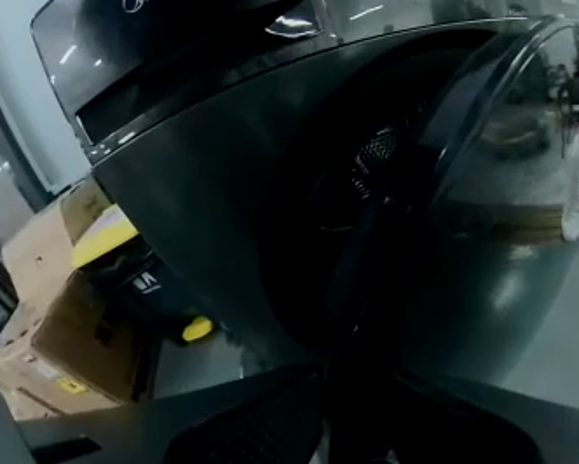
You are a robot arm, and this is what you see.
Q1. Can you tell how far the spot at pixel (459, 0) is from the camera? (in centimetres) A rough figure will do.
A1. 13 centimetres

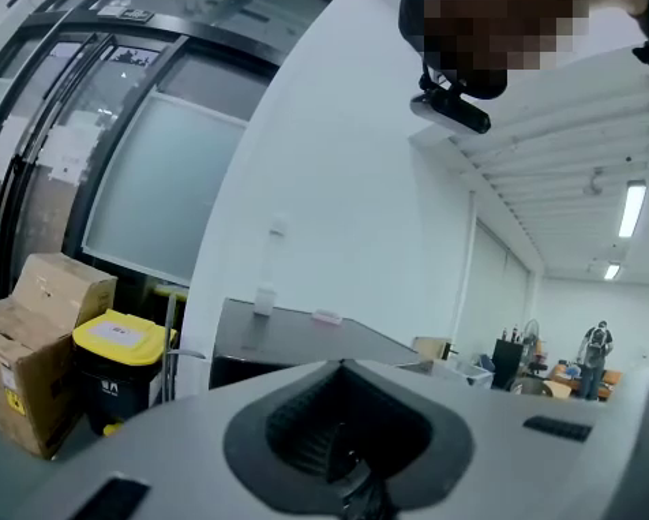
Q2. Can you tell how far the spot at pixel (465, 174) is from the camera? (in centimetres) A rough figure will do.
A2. 172 centimetres

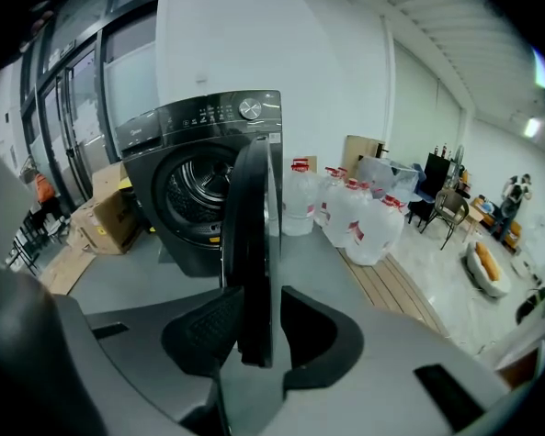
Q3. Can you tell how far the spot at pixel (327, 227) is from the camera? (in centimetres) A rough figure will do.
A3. 99 centimetres

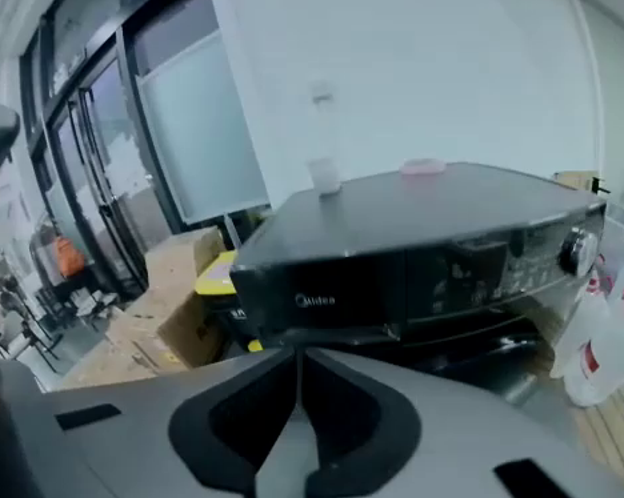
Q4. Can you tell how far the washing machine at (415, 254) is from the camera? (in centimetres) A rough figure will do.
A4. 18 centimetres

